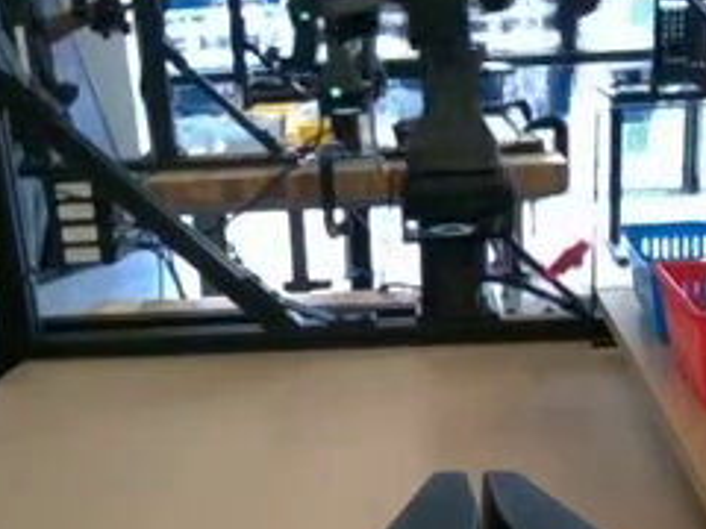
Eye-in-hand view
I need to know: is the spot at (475, 180) over 40 centimetres from the camera?
A. No
B. Yes
Answer: B
What is the distance between the camera and the spot at (166, 448)?
A. 59 centimetres
B. 34 centimetres
Answer: A
Kindly provide the distance between the spot at (598, 459) and the spot at (475, 180).
A. 6 centimetres
B. 10 centimetres
C. 25 centimetres
D. 16 centimetres
Answer: C
What is the depth value of the spot at (598, 459)?
A. 36 centimetres
B. 53 centimetres
Answer: B
Camera-to-spot at (348, 448) range?
A. 57 centimetres
B. 30 centimetres
C. 109 centimetres
Answer: A
Determine whether the spot at (422, 421) is positioned at a distance of less than 30 centimetres from the camera.
A. Yes
B. No
Answer: B
